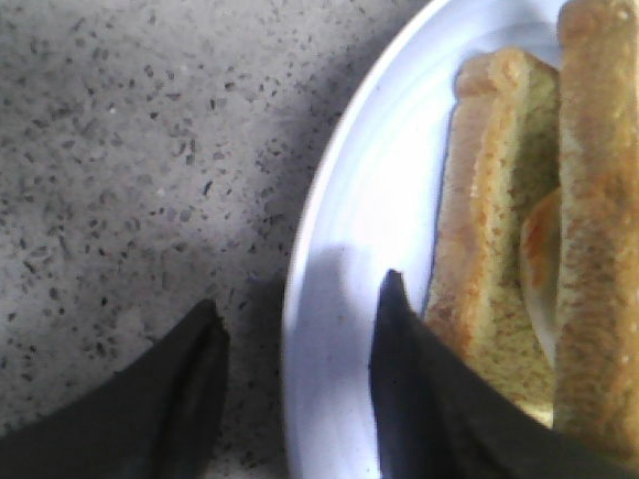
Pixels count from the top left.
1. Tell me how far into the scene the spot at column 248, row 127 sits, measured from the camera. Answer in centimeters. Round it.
14
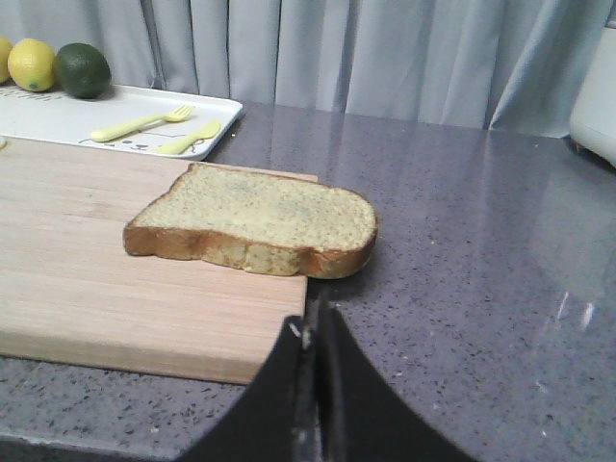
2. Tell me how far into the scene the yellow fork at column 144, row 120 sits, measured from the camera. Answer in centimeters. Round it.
53
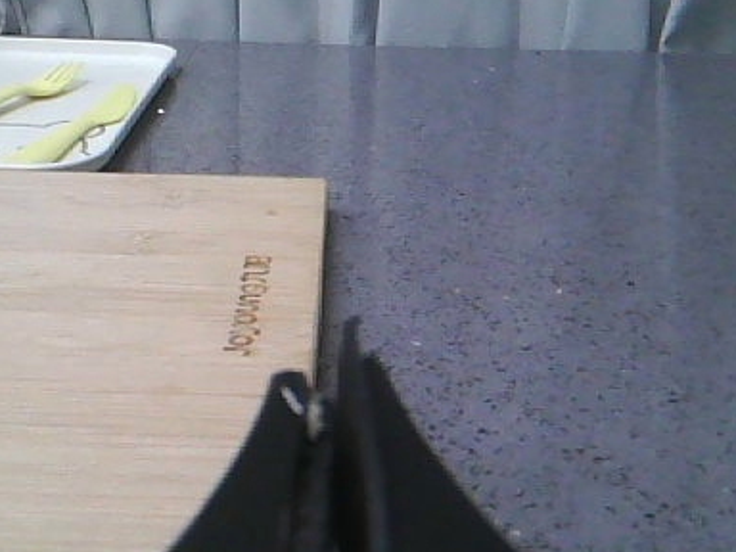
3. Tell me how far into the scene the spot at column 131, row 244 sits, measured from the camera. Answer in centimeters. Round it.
36
